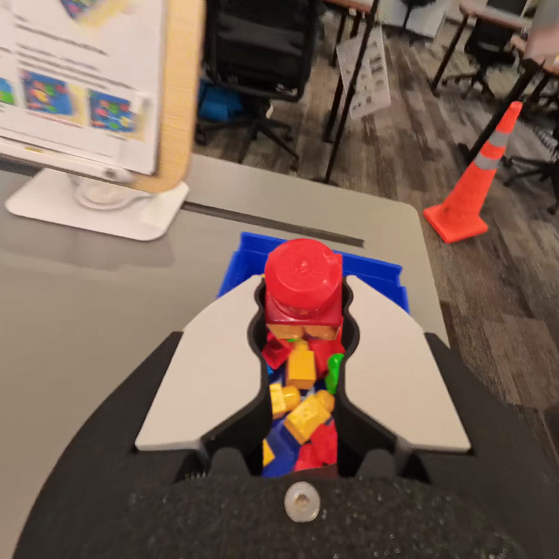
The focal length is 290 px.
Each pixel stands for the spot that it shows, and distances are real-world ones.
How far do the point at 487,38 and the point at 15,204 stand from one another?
468.0cm

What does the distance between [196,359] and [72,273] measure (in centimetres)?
42.6

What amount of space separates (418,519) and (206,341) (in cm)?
6.8

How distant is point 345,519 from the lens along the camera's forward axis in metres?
0.04

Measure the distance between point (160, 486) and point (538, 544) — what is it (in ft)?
0.22

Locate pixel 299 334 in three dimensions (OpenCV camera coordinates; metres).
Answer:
(0.010, 0.026, 0.130)

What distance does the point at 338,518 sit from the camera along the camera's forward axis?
0.04 meters

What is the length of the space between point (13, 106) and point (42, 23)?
0.09 metres

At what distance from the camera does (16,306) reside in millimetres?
384

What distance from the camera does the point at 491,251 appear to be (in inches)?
68.49

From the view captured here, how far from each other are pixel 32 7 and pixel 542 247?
2.55m

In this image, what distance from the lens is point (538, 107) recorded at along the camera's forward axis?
3669 mm

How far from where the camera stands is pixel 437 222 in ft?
5.84

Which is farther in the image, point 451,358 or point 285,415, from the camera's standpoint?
point 285,415

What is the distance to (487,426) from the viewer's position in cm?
5.9

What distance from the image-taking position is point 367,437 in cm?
6.4

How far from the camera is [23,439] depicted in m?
0.29

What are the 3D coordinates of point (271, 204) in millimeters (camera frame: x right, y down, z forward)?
(-9, -141, 582)

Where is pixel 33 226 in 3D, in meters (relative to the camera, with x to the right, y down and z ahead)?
(-0.352, -0.073, 0.469)
